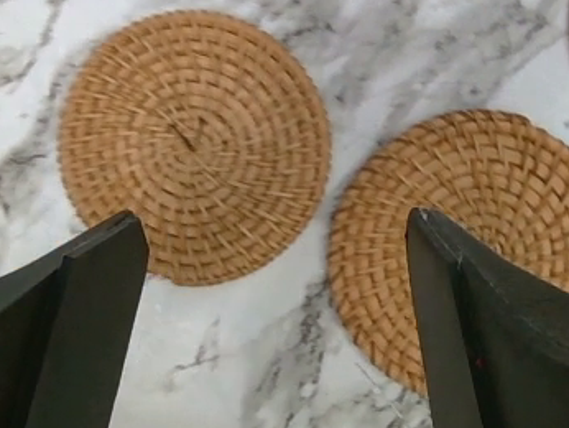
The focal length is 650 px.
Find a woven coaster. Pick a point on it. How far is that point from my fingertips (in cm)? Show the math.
Where the fingertips would meet: at (274, 224), depth ≈ 14.9 cm
Woven coaster: at (194, 125), depth ≈ 23.3 cm
Ahead = object depth − fingertip depth = 23.3 − 14.9 = 8.4 cm
Right of the fingertips ≈ -3.3 cm
Down from the fingertips ≈ -2.5 cm
Total distance = √(ahead² + right² + down²) = √(8.4² + (-3.3)² + (-2.5)²) = 9.4 cm
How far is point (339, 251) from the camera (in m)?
0.237
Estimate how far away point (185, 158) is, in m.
0.234
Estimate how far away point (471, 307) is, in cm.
9.5
